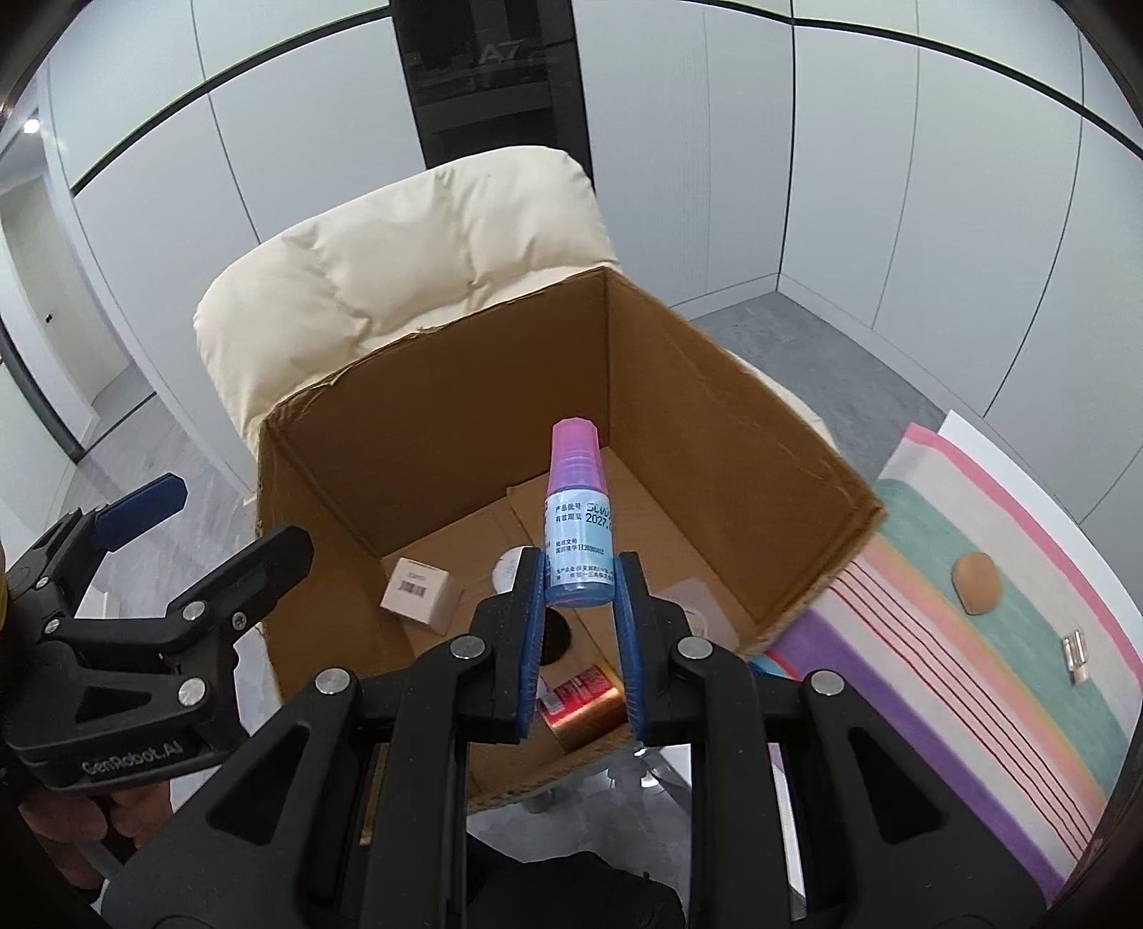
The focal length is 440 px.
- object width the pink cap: 1.5 centimeters.
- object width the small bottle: 1.8 centimeters.
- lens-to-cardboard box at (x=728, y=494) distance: 31.8 centimeters.
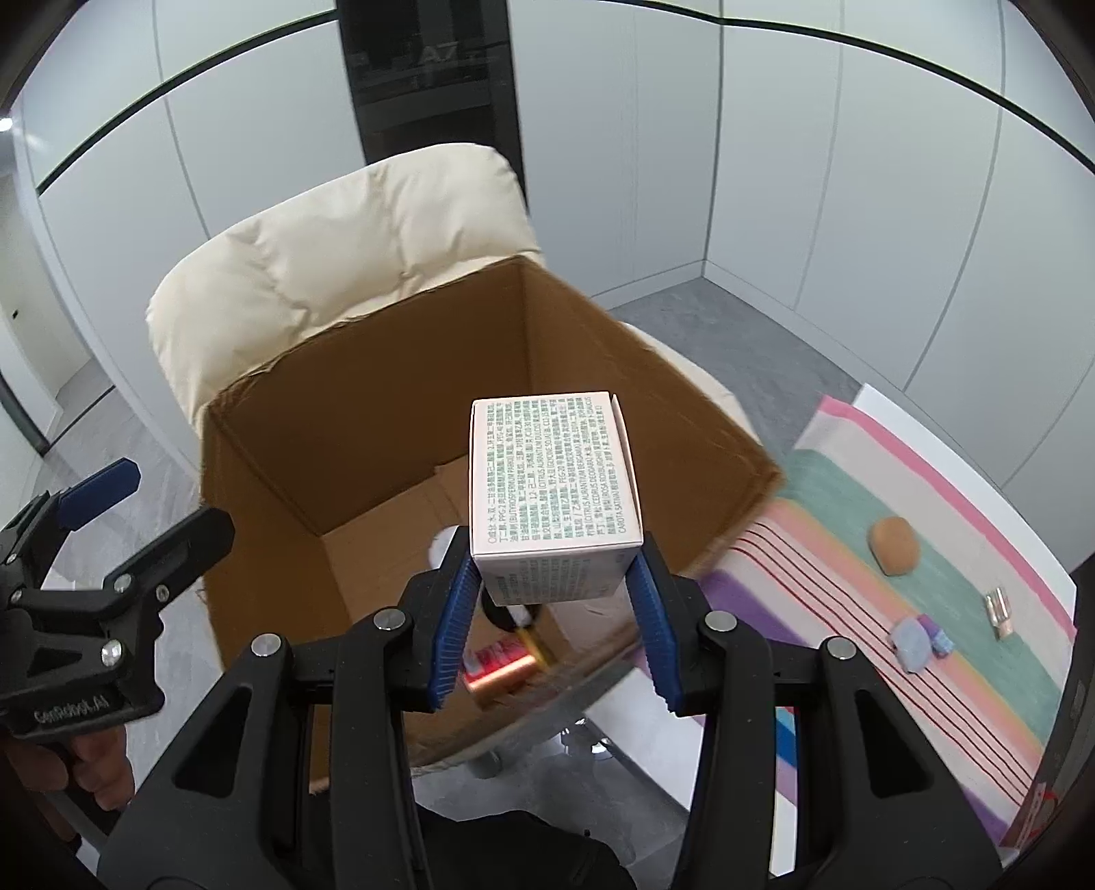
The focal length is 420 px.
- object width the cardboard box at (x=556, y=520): 4.2 centimeters.
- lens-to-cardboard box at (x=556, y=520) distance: 10.1 centimeters.
